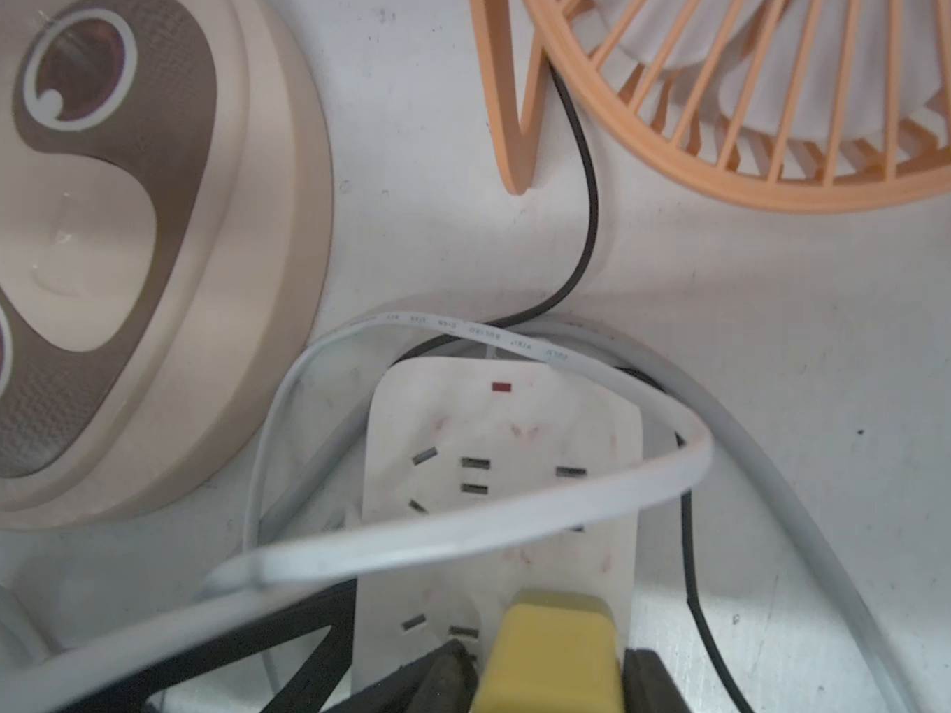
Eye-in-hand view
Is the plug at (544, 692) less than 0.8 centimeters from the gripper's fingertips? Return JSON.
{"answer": false}
